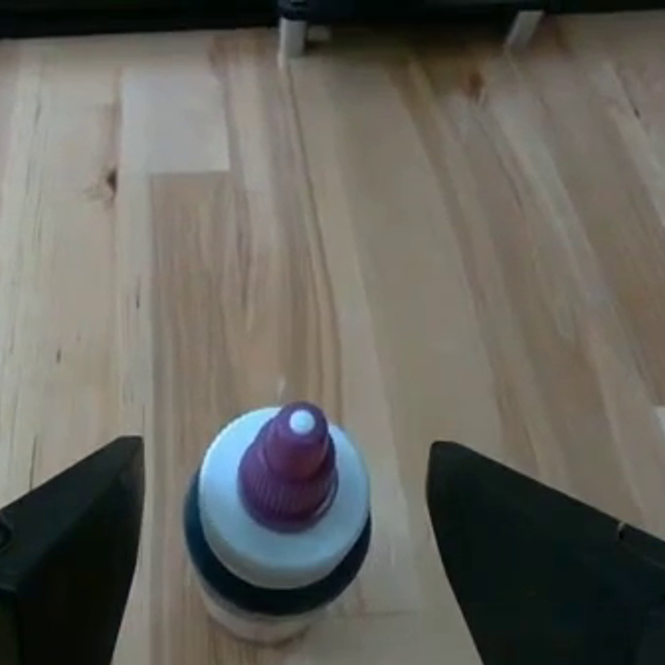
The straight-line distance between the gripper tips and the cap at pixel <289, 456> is 2.3 cm.
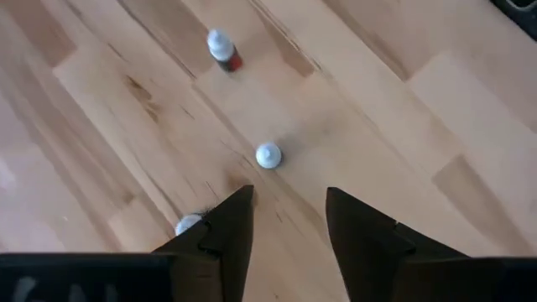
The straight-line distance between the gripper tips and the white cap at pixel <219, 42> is 13.8 cm.
